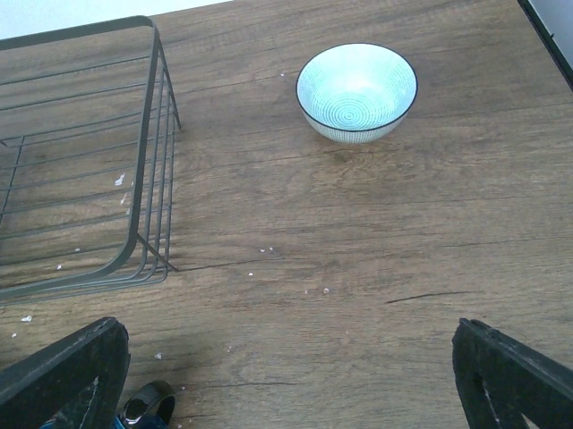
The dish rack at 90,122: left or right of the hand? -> To bring the tool in line with the dish rack at 90,122, nudge it left.
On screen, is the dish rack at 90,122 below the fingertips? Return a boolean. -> False.
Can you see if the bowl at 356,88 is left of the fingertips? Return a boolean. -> false
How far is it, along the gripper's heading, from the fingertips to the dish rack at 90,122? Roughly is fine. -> Along the tool axis, the dish rack at 90,122 sits beyond the tool tip by 14 inches.
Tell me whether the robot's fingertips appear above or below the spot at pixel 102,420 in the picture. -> In the picture, the robot's fingertips are above the spot at pixel 102,420.
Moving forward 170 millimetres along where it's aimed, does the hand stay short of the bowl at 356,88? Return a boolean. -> true
